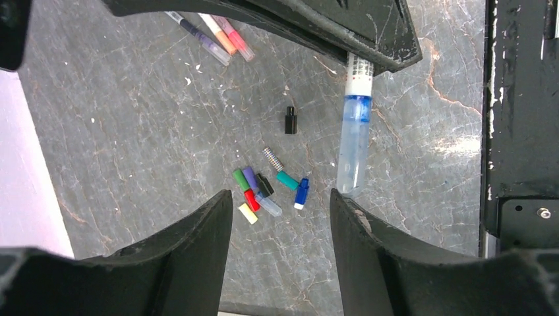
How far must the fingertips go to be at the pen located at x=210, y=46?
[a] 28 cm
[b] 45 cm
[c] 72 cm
[a] 28 cm

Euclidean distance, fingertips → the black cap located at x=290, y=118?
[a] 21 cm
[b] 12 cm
[a] 21 cm

